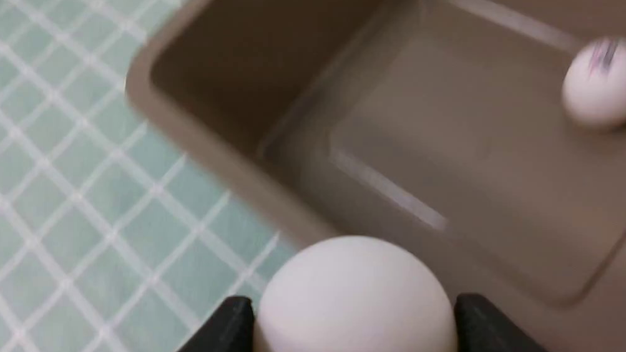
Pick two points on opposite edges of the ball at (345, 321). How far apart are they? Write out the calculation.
Physical span: about 3.6 cm
Endpoints: (256, 321), (454, 321)
Apparent span = 454 - 256 = 198 px
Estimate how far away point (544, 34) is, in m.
0.333
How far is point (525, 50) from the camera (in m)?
0.332
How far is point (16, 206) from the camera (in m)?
0.413
